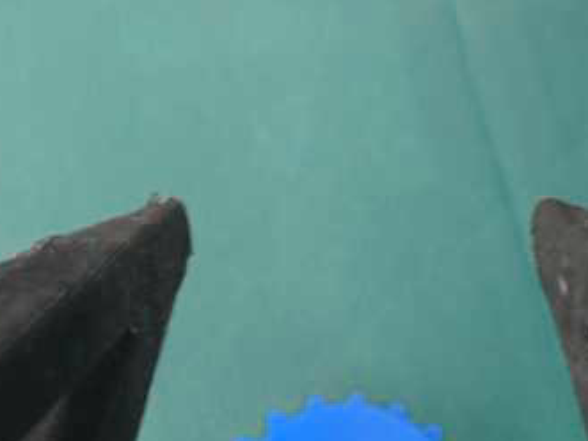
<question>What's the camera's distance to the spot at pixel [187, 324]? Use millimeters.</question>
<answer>307 millimeters</answer>
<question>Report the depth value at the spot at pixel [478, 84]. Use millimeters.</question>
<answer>349 millimeters</answer>
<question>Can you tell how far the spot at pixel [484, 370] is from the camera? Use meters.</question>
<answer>0.302 meters</answer>
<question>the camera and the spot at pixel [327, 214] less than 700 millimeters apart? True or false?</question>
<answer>True</answer>
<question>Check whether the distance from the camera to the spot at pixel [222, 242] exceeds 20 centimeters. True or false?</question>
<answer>True</answer>
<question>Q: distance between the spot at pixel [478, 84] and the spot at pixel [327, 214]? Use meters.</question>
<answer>0.066 meters</answer>
